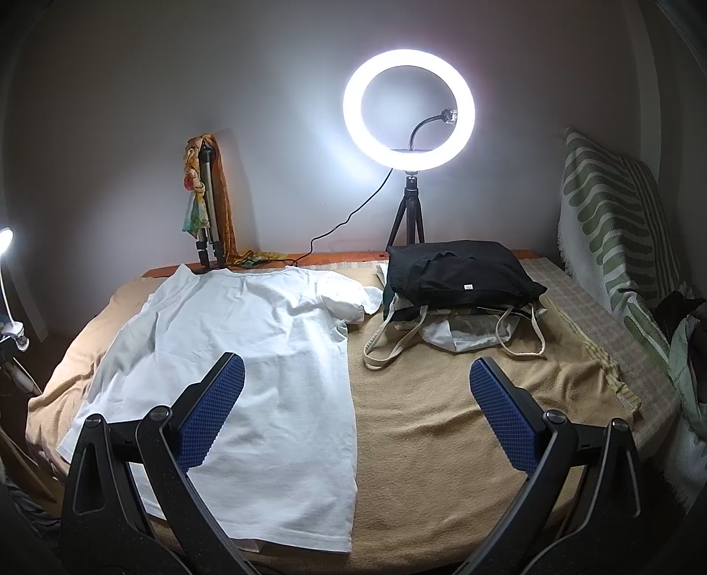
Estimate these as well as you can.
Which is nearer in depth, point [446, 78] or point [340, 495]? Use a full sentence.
Of point [446, 78] and point [340, 495], the camera is closer to point [340, 495].
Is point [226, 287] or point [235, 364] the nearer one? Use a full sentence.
When point [226, 287] and point [235, 364] are compared by distance to the camera, the closer is point [235, 364].
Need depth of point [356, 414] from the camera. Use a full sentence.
The estimated depth of point [356, 414] from the camera is 28.1 centimeters.
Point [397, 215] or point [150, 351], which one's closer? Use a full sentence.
When point [150, 351] and point [397, 215] are compared by distance to the camera, the closer is point [150, 351].
